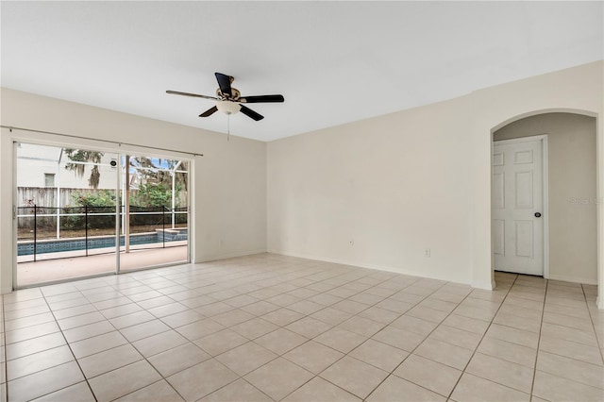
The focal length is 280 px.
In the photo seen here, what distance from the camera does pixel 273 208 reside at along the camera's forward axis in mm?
6855

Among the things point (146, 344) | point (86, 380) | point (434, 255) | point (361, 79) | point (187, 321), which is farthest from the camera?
point (434, 255)

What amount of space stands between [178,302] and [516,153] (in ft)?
18.0

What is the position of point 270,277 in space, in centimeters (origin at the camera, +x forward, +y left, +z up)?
(450, 50, -123)

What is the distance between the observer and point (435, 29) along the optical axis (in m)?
2.54

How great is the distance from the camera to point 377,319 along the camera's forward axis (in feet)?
9.37

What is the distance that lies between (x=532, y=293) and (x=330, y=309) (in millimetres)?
2711

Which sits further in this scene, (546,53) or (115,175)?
(115,175)

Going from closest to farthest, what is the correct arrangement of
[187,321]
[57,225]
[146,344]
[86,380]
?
1. [86,380]
2. [146,344]
3. [187,321]
4. [57,225]

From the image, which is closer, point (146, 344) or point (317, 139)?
point (146, 344)

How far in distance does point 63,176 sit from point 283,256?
14.0 ft

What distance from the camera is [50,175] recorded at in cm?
455

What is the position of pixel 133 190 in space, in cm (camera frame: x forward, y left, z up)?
(551, 329, 21)

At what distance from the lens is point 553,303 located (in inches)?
128

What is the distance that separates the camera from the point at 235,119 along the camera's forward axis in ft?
16.6

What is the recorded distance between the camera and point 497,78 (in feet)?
11.6

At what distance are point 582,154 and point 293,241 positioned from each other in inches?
200

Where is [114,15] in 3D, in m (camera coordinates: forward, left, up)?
(2.33, 1.55, 1.53)

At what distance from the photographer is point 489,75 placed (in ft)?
11.2

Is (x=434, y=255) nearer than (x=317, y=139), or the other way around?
(x=434, y=255)

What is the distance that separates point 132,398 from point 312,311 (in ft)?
5.85

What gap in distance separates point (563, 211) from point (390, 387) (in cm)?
416

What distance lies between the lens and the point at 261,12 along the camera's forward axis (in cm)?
229
